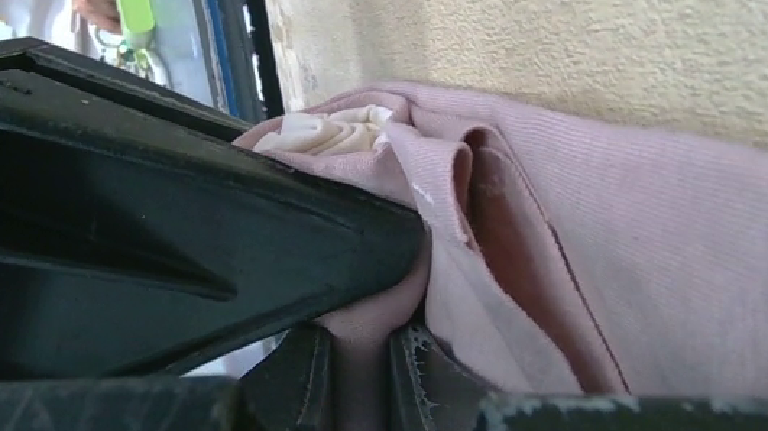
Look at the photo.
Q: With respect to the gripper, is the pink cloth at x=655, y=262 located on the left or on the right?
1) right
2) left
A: 1)
